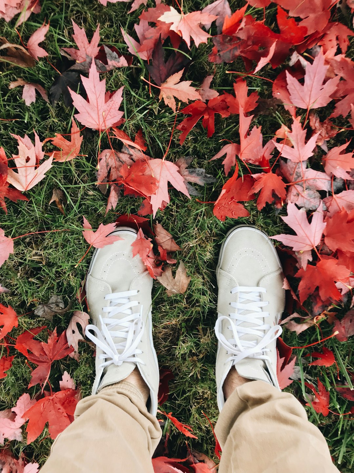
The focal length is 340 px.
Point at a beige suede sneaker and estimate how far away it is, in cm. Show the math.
Pixel: (122, 315)
Endpoints: (113, 231), (153, 414)
Apparent size = sqrt((153 - 113)**2 + (414 - 231)**2) = 187 px
Real size ~ 30.0 cm
Depth = focal length * real size / apparent size = 340 * 30.0 / 187 = 54.5 cm
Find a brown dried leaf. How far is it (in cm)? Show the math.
Pixel: (75, 331)
Endpoints: (71, 357), (80, 310)
Apparent size = sqrt((80 - 71)**2 + (357 - 310)**2) = 48 px
Real size ~ 7.6 cm
Depth = focal length * real size / apparent size = 340 * 7.6 / 48 = 53.8 cm
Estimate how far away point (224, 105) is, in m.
0.479
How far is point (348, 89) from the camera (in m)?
0.458
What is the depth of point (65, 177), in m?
0.523
